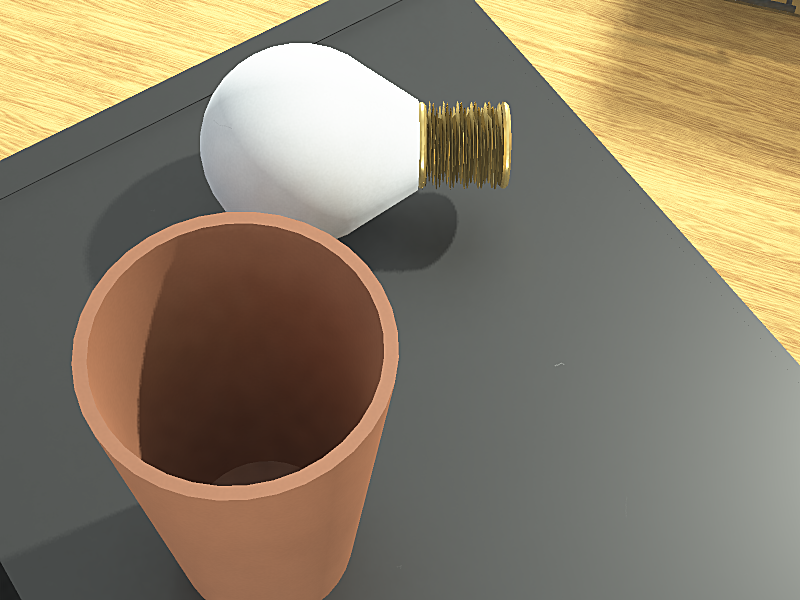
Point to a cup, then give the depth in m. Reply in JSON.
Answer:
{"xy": [242, 396], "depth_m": 0.369}

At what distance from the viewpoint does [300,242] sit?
314 mm

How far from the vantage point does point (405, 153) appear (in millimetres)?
406

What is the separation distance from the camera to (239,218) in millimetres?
313

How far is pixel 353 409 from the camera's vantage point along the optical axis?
0.345 meters

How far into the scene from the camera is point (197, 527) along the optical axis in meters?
0.302

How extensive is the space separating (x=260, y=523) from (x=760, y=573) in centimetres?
15.8

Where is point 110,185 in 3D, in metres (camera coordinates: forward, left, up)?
(0.447, 0.089, 0.035)

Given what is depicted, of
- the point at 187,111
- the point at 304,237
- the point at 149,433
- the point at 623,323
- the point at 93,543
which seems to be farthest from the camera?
the point at 187,111

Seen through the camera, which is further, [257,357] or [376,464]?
[376,464]

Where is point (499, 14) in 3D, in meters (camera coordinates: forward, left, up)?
(2.102, -0.144, 0.413)

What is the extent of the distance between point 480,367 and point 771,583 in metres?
0.099

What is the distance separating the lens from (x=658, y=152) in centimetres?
198.7

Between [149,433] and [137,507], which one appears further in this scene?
[137,507]

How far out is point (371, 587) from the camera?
1.264 feet

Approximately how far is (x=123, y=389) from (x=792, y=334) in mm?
1628

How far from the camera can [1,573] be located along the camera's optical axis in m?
0.534

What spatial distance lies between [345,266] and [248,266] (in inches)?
1.08
